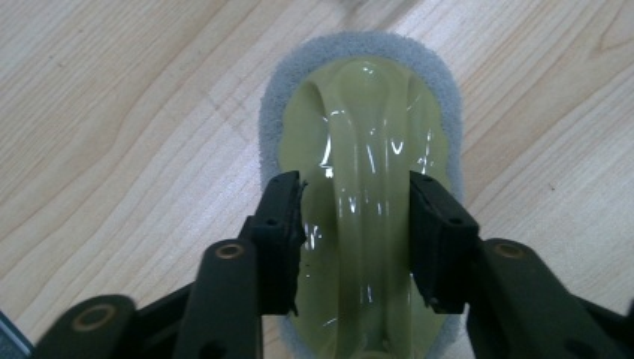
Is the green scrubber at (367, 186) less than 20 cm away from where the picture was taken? Yes.
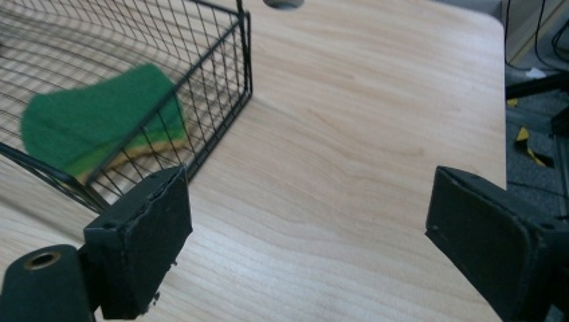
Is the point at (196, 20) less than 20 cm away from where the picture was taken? No.
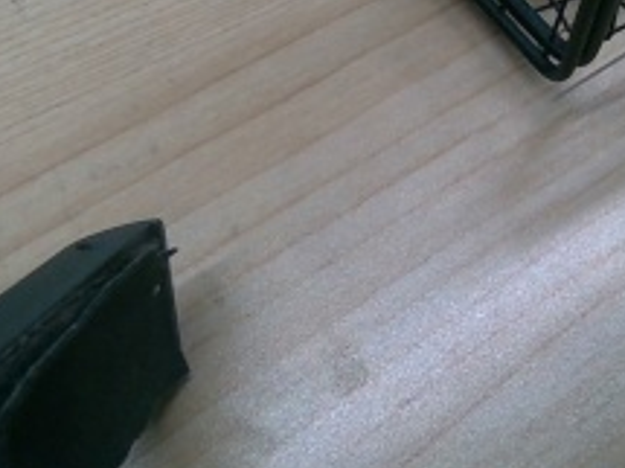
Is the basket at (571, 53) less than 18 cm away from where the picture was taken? Yes.
